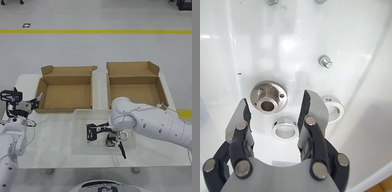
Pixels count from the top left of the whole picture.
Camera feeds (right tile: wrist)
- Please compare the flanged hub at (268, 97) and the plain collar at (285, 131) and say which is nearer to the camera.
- The flanged hub is in front.
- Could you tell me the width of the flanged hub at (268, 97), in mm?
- My estimate is 54 mm.
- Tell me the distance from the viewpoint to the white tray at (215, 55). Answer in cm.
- About 12.8 cm.
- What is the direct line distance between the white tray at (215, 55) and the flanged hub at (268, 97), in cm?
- Estimated: 8.6 cm.
